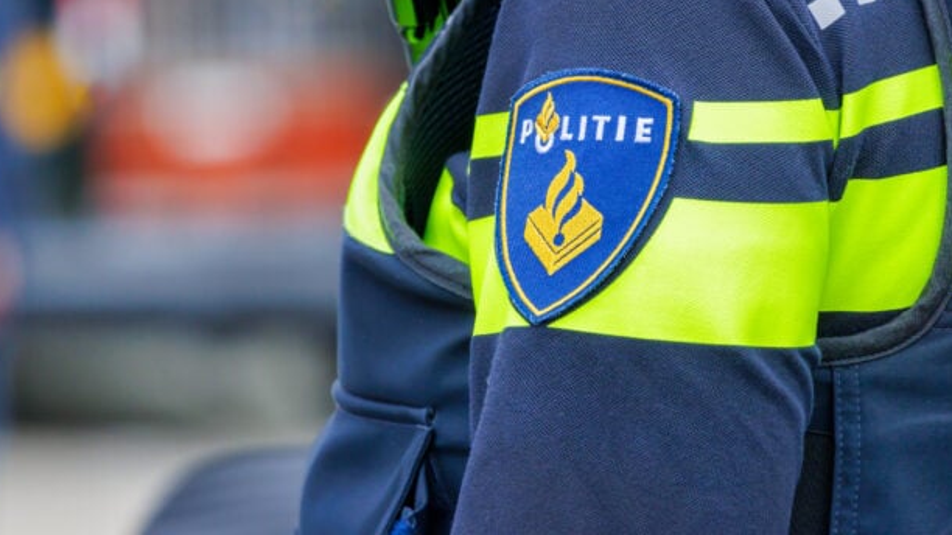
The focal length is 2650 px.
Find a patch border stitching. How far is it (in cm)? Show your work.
Pixel: (638, 218)
Endpoints: (529, 321), (626, 75)
Apparent size = sqrt((626 - 529)^2 + (321 - 75)^2) = 264 px
Actual size: about 10.0 cm
Distance = focal length * actual size / apparent size = 2650 * 10.0 / 264 = 100.4 cm
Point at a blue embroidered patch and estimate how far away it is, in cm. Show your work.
Pixel: (577, 182)
Endpoints: (528, 319), (621, 76)
Apparent size = sqrt((621 - 528)^2 + (319 - 76)^2) = 260 px
Actual size: about 9.8 cm
Distance = focal length * actual size / apparent size = 2650 * 9.8 / 260 = 99.9 cm
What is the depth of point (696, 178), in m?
1.00
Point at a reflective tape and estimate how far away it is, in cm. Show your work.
Pixel: (696, 280)
Endpoints: (478, 302), (823, 265)
Apparent size = sqrt((823 - 478)^2 + (302 - 265)^2) = 347 px
Actual size: about 12.9 cm
Distance = focal length * actual size / apparent size = 2650 * 12.9 / 347 = 98.5 cm
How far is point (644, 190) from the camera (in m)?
1.00
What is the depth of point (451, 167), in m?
1.17
